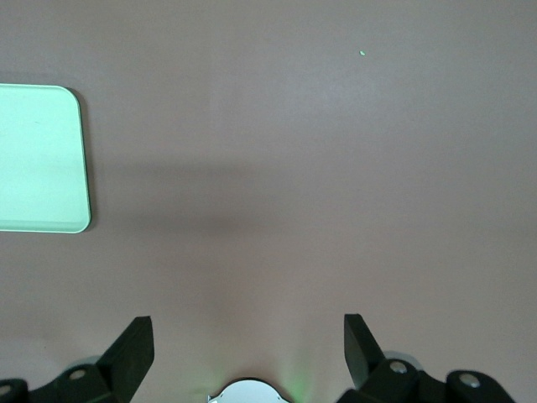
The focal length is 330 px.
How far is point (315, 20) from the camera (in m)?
0.53
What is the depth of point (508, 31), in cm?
52.4
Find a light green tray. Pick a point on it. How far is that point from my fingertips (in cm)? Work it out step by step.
Where the fingertips would meet: at (249, 321), depth ~ 16.4 cm
Light green tray: at (44, 182), depth ~ 59.8 cm
Ahead = object depth - fingertip depth = 59.8 - 16.4 = 43.4 cm
Right of the fingertips ~ -41.0 cm
Down from the fingertips ~ -9.7 cm
Straight-line distance = sqrt(ahead**2 + right**2 + down**2) = sqrt(43.4**2 + (-41.0)**2 + (-9.7)**2) = 60.5 cm
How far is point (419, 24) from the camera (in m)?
0.52
